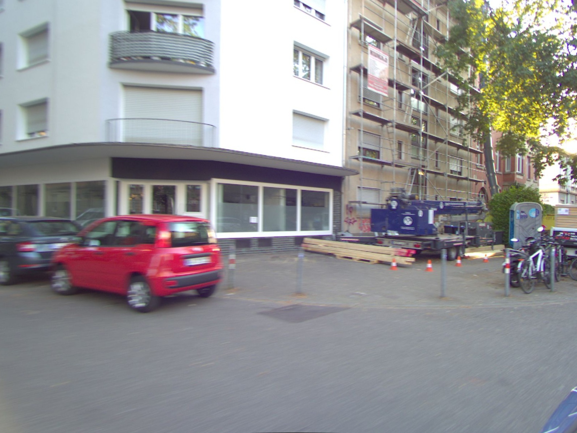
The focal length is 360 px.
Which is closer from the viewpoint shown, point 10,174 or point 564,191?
point 10,174

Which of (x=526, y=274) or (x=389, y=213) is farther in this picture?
(x=389, y=213)

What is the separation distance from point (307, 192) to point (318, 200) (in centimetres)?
88

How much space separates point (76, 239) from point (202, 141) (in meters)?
6.35

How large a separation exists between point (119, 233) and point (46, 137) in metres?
9.92

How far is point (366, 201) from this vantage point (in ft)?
54.1

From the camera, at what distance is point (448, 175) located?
21.2 metres

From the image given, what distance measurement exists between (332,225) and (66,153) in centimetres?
1049

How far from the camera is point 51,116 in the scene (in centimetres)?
1343

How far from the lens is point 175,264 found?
579cm

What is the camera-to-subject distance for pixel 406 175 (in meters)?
20.2

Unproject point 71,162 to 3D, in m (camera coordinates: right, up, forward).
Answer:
(-7.84, 1.88, 13.09)

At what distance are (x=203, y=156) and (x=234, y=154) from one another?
45.8 inches

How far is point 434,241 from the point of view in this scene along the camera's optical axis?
12039mm

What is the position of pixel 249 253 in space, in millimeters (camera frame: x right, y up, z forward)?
(-1444, -1297, 13267)

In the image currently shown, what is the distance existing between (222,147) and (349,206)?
7592mm

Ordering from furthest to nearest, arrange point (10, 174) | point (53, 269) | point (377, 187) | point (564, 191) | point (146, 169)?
point (564, 191), point (377, 187), point (10, 174), point (146, 169), point (53, 269)

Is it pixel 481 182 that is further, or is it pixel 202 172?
pixel 481 182

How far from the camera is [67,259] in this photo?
6815 mm

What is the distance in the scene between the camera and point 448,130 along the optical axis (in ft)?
76.7

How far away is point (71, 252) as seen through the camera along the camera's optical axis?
681 centimetres

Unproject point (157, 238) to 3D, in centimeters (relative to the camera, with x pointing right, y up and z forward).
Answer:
(-211, -34, 580)

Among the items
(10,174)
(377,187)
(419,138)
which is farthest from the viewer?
(419,138)
